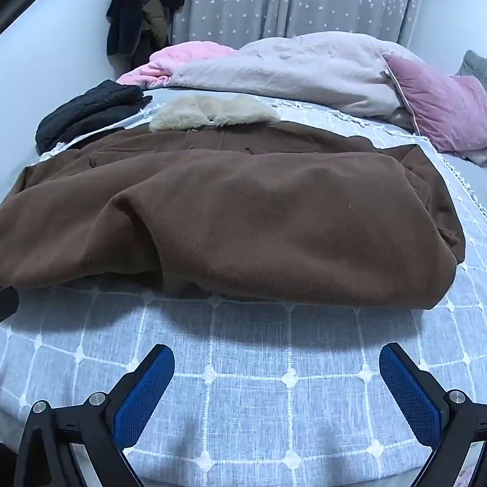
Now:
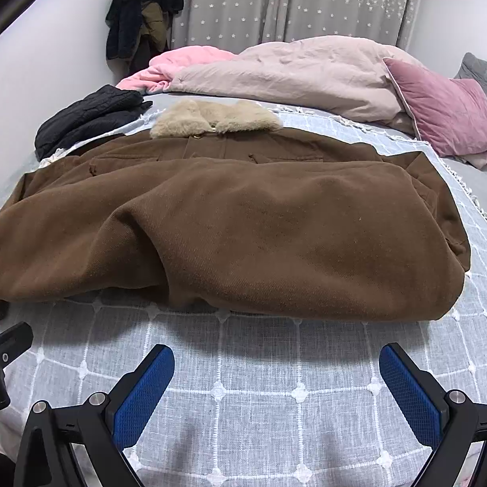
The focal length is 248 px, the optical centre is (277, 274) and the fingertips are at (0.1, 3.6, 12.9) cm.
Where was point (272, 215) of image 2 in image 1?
[263, 203]
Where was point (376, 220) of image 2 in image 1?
[365, 208]
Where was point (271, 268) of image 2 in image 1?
[259, 252]
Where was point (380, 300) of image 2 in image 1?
[368, 285]
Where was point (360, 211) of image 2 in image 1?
[350, 199]
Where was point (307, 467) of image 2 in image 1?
[297, 453]
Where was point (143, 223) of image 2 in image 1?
[139, 209]
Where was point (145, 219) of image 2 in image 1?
[141, 205]
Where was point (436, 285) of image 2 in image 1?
[426, 272]
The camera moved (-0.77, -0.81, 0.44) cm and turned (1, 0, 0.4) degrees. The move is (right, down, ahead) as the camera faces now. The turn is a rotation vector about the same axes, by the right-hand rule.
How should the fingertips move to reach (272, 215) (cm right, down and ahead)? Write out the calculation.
In image 1: (263, 203)
Lens distortion: small
Without the rotation = (263, 203) rotated by (-1, 0, -0.4) degrees = (263, 208)
Parallax in x = 263 - 272 = -9 px, too small to triangulate
Estimated depth ≈ 17.5 cm
Right of the camera = (x - centre x) · depth / focal length = (272 - 277) · 17.5 / 248 = -0.4 cm
Down from the camera = (y - centre y) · depth / focal length = (215 - 274) · 17.5 / 248 = -4.2 cm
Offset = (right, down, depth) - fingertips = (-0.4, -4.2, 17.5) - (0.1, 3.6, 12.9) = (-0.5, -7.8, 4.6) cm
Between the fingers? no
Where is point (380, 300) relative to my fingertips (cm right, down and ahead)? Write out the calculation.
In image 1: (368, 285)
Lens distortion: too large to triangulate
Estimated depth ≈ 18.5 cm
Right of the camera ≈ 8.2 cm
Down from the camera ≈ 2.1 cm
Offset = (right, down, depth) - fingertips = (8.2, 2.1, 18.5) - (0.1, 3.6, 12.9) = (8.1, -1.5, 5.6) cm
Between the fingers? no
